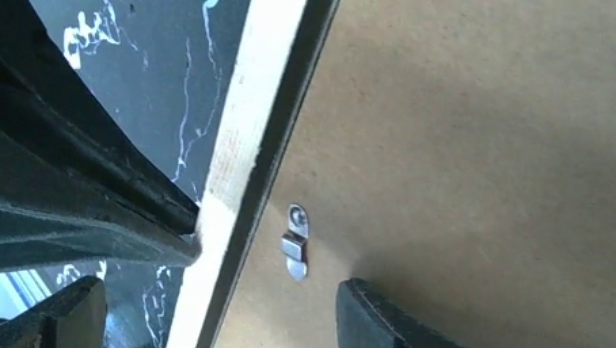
Which would the camera see as farther away: pixel (35, 58) or pixel (187, 161)?
Pixel (187, 161) is further.
7 centimeters — is pixel (21, 126) closer than that to the camera?
no
Roughly how far is pixel (406, 111) from pixel (141, 197) in the actual scene?
Straight line: 8.2 centimeters.
Please compare pixel (141, 197) and pixel (546, 328) and say which is nearer to the camera.
Pixel (546, 328), I think.
Find the distance between pixel (406, 111) and the camera.
Estimated at 12.5 centimeters.
Would you say pixel (417, 308) sits under 8.9 centimeters away from the camera?
no
how far apart pixel (417, 308) and pixel (187, 161)
Somewhere around 10.9 centimeters.
